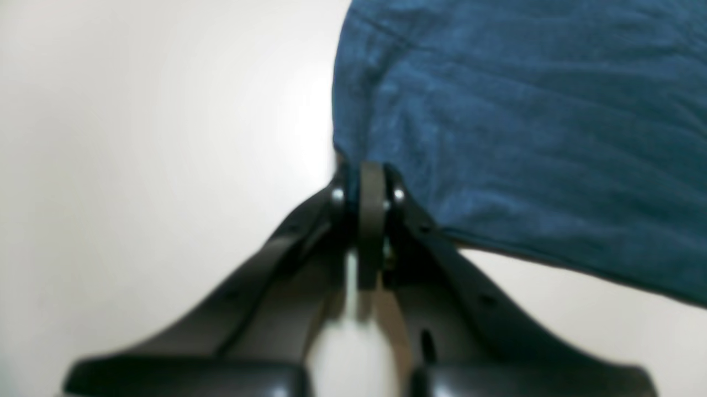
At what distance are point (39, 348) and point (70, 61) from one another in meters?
0.13

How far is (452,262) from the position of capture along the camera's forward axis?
7.3cm

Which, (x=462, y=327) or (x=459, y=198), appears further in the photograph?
(x=459, y=198)

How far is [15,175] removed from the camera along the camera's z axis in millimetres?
132

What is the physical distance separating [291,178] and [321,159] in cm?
1.6

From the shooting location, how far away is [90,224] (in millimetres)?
128

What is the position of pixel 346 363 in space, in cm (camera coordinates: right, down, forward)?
(-0.5, 6.6, 12.2)

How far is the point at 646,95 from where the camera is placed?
0.16 metres

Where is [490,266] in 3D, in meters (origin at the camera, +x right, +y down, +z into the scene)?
(0.062, 0.030, 0.141)

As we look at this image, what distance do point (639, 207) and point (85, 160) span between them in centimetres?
26.4

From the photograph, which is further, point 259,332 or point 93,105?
point 93,105

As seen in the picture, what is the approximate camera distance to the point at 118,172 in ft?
0.44

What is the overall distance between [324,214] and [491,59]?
13.8cm

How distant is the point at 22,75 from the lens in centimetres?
14.5

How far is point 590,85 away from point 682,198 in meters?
0.07

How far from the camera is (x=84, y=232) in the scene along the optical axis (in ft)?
0.42

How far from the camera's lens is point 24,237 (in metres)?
0.13

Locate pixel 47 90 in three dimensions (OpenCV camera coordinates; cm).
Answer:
(-15.2, -5.4, 14.3)

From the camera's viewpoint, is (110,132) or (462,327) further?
(110,132)

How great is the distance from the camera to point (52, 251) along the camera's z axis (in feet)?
0.41

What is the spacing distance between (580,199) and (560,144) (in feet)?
0.10
